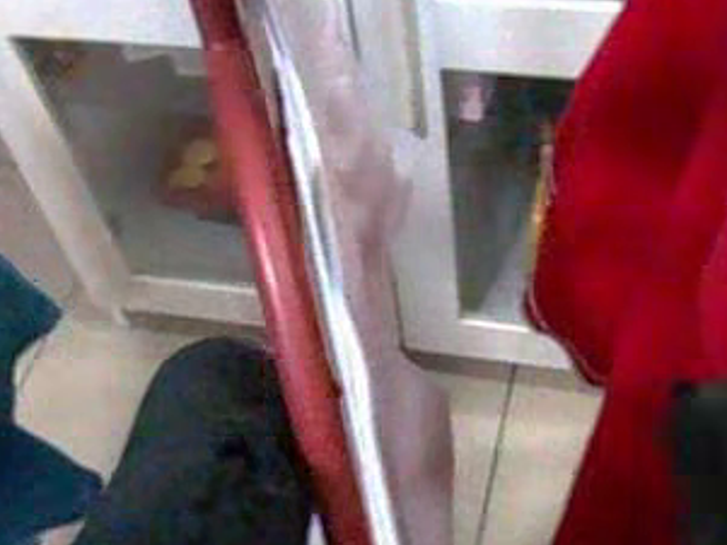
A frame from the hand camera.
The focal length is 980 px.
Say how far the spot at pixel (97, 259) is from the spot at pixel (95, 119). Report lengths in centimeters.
Roughly 17.4 cm in a straight line.
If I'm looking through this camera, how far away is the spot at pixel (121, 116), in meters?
It's about 0.994 m away.
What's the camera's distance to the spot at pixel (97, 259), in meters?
Depth: 1.076 m.
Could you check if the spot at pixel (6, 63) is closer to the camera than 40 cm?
no
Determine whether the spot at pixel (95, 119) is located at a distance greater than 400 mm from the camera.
yes
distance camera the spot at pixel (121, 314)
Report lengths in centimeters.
Approximately 115.0 cm.
